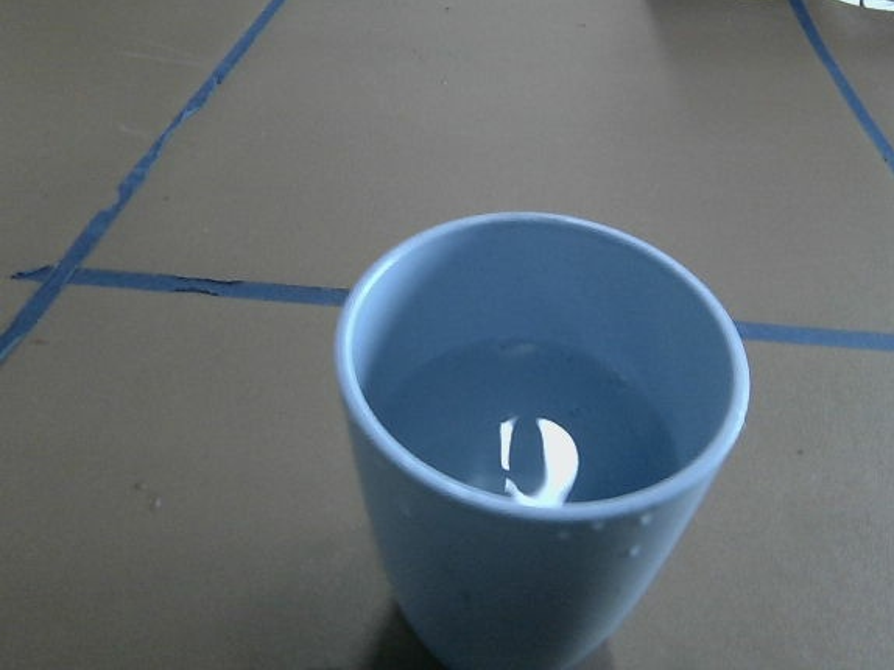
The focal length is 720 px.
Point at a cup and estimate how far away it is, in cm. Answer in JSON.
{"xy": [545, 377], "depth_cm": 19.3}
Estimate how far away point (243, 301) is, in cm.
29.1
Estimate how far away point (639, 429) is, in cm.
17.8
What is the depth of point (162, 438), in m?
0.239
